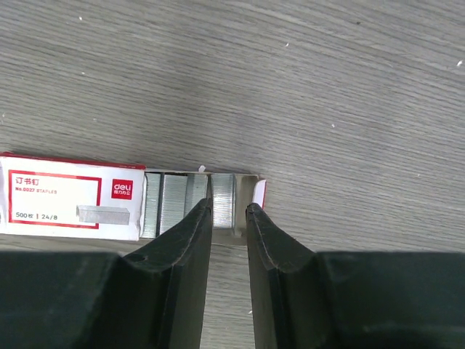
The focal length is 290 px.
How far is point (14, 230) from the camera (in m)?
0.140
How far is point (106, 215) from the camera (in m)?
0.145
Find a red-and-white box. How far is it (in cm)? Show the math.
Pixel: (52, 196)
Opposite edges: (68, 236), (72, 160)
Size in pixels = √((72 - 68)² + (236 - 160)²) = 76 px
Actual size ≈ 3.9 cm
Depth = focal length · actual size / size in pixels = 290 · 3.9 / 76 = 14.9 cm
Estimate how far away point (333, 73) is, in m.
0.164
